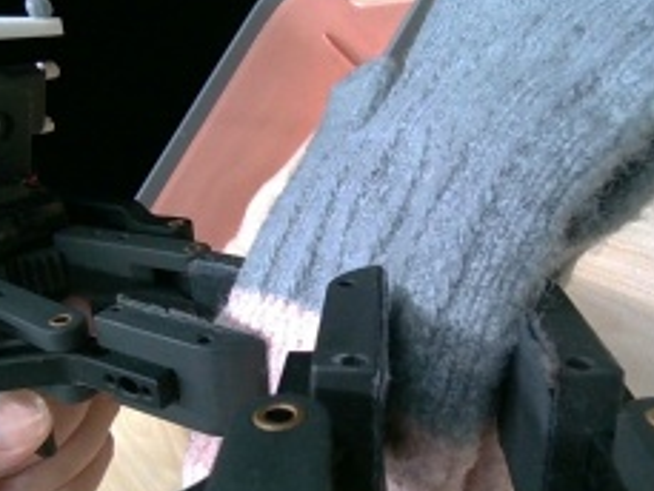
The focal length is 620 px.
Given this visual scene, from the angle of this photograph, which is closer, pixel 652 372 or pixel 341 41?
pixel 652 372

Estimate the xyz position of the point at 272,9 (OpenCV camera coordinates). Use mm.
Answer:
(-36, -163, 440)

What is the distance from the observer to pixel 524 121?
0.313ft

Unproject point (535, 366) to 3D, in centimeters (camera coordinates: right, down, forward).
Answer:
(2.7, 1.5, 7.7)

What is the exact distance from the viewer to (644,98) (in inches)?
3.32

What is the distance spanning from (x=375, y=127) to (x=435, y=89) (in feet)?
0.052

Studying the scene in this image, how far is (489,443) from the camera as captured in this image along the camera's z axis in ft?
0.298

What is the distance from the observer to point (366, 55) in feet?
1.510

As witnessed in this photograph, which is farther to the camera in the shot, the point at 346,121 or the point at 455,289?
the point at 346,121

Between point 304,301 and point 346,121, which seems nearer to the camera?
point 304,301

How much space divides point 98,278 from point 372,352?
0.140m

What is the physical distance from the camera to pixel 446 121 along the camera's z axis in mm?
113

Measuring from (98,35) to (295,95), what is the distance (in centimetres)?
55.0

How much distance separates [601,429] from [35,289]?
0.551ft

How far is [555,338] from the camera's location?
78mm

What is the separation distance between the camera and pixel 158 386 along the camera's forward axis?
13.6cm

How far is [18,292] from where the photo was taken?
0.523 feet
